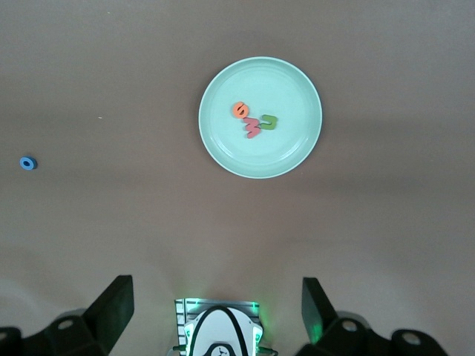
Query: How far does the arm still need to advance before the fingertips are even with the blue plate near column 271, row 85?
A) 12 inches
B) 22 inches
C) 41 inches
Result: A)
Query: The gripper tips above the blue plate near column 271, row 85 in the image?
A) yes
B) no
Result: B)
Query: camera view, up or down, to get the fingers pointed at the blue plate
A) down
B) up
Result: B)
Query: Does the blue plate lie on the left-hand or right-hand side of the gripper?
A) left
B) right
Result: B)
